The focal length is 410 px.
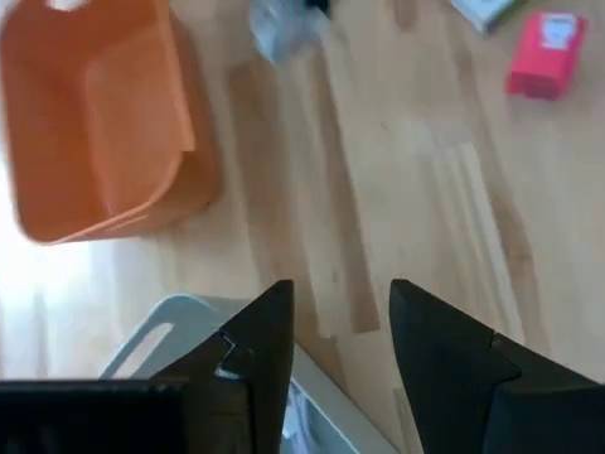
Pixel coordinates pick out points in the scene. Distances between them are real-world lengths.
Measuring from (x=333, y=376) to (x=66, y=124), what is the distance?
310mm

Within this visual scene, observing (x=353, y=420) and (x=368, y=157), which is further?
(x=368, y=157)

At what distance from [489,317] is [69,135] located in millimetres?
365

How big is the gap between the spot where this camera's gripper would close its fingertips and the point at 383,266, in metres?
0.18

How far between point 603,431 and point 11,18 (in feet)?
1.41

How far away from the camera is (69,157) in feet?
1.16

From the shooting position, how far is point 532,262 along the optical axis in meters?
0.25

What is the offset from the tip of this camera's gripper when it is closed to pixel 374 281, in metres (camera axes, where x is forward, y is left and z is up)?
(0.174, -0.038, -0.018)

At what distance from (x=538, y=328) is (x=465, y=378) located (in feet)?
0.73

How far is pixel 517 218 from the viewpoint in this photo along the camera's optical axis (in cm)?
25.6

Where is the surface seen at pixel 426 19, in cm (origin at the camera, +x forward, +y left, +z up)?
(29.1, -9.0, 14.9)

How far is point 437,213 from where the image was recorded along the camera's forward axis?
274mm

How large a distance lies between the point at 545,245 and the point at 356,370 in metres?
0.15

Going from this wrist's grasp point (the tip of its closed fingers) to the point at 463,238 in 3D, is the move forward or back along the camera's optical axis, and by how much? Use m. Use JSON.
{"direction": "forward", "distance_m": 0.157}

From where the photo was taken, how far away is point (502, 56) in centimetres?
27.1

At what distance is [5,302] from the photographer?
1.322ft

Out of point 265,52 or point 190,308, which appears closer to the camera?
point 190,308

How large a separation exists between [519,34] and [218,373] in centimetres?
30.2

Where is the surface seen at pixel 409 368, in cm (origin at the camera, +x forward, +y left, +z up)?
(8.8, -2.3, -3.1)

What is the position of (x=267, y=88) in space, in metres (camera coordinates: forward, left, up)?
(0.330, 0.028, 0.111)

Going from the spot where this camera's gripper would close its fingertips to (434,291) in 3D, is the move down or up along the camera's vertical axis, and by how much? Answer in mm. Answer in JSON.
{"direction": "down", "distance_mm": 23}

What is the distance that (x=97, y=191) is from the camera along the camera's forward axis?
0.36 m

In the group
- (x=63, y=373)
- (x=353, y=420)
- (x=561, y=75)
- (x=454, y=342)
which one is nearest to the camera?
(x=454, y=342)

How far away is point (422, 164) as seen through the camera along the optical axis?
0.28 meters

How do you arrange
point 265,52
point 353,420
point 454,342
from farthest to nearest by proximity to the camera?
point 265,52 → point 353,420 → point 454,342

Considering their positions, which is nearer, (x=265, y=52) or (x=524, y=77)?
(x=524, y=77)

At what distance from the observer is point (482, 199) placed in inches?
10.44
